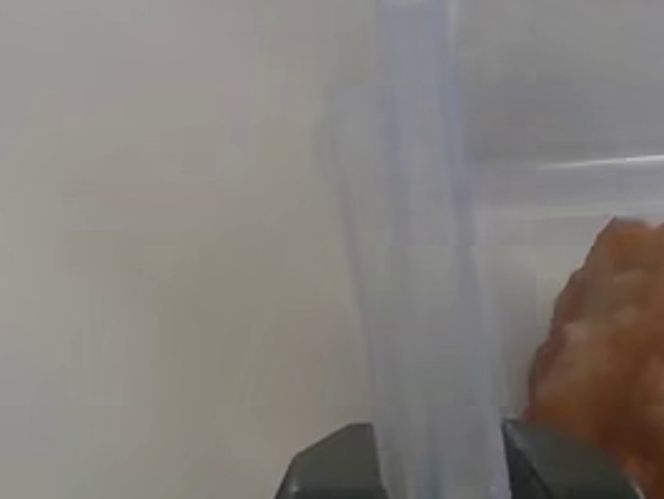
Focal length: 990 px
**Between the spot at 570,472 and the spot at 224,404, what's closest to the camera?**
That's the spot at 570,472.

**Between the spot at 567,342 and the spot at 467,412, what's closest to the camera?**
That's the spot at 467,412.

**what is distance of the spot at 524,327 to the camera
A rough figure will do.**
Roughly 14 cm from the viewpoint.

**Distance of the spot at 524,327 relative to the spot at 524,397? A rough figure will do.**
Looks like 1 cm.

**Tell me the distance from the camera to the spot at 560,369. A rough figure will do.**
I'd estimate 12 cm.

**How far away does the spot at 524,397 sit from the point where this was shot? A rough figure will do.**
It's roughly 13 cm from the lens.

